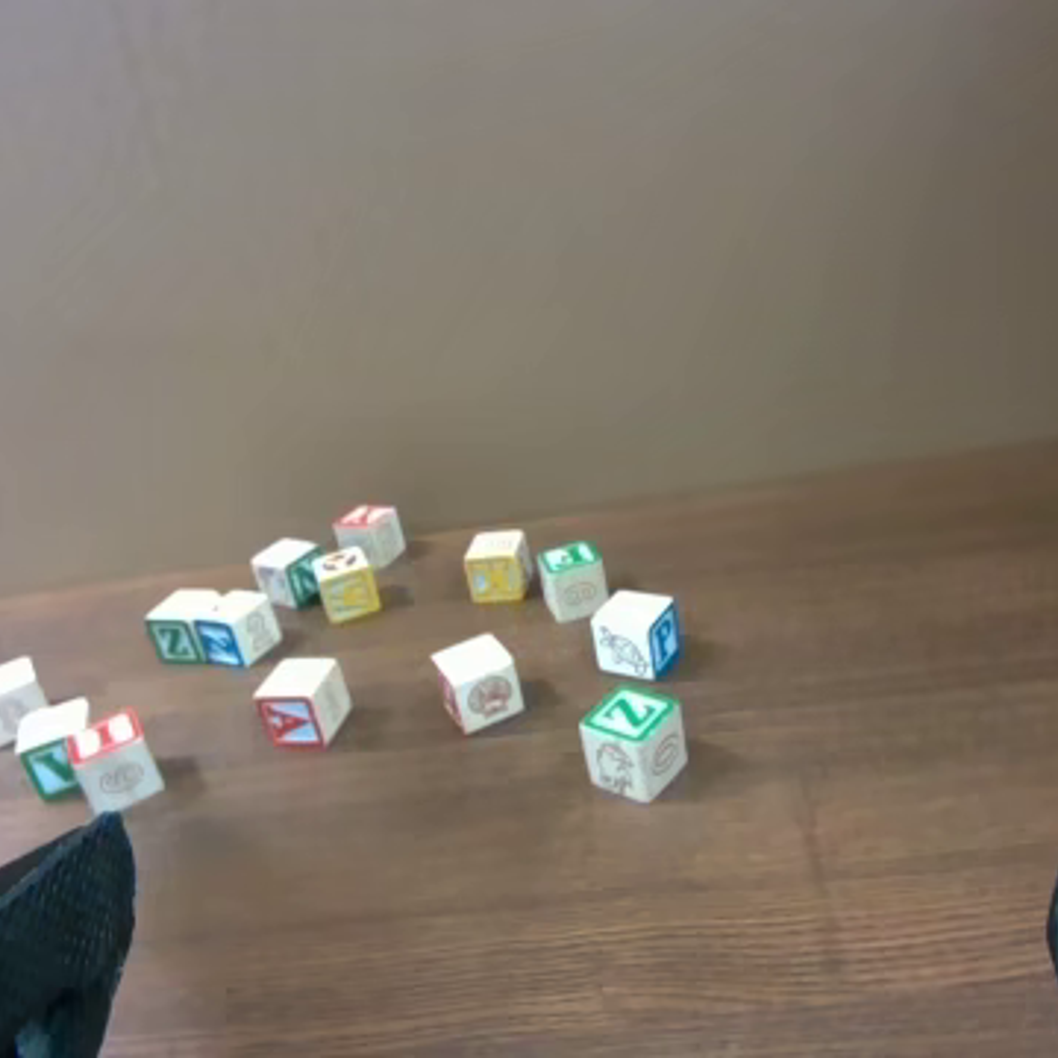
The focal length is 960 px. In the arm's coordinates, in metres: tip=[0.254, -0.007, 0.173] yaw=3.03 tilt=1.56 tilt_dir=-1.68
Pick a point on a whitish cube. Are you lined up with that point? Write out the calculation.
Whitish cube: at (304, 703)
Where the gripper would land, going straight down: below the image
Gap right in the image ~ -0.158 m
Gap up in the image ~ 0.283 m
Image right, in the arm's axes = (cos(yaw), sin(yaw)) = (cos(3.03), sin(3.03)) = (-0.994, 0.111)
Image up, in the arm's axes = (-sin(yaw), cos(yaw)) = (-0.111, -0.994)
Move = gap right * image right + gap up * image up = -0.158 * (-0.994, 0.111) + 0.283 * (-0.111, -0.994) = (0.126, -0.299) m
New position = tip + move = (0.254, -0.007) + (0.126, -0.299) = (0.380, -0.306) m
Distance to move = sqrt(0.126**2 + (-0.299)**2) = 0.324 m
Lined up (within 0.02 m)? 0.324 >= 0.02, so no
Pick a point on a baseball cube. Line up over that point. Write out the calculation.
Baseball cube: at (633, 724)
Where the gripper would land, going straight down: below the image
Gap right in the image ~ -0.008 m
Gap up in the image ~ 0.233 m
Image right, in the arm's axes = (cos(yaw), sin(yaw)) = (cos(3.03), sin(3.03)) = (-0.994, 0.111)
Image up, in the arm's axes = (-sin(yaw), cos(yaw)) = (-0.111, -0.994)
Move = gap right * image right + gap up * image up = -0.008 * (-0.994, 0.111) + 0.233 * (-0.111, -0.994) = (-0.018, -0.232) m
New position = tip + move = (0.254, -0.007) + (-0.018, -0.232) = (0.236, -0.239) m
Distance to move = sqrt((-0.018)**2 + (-0.232)**2) = 0.233 m
Lined up before moving (within 0.02 m)? 0.233 >= 0.02, so no
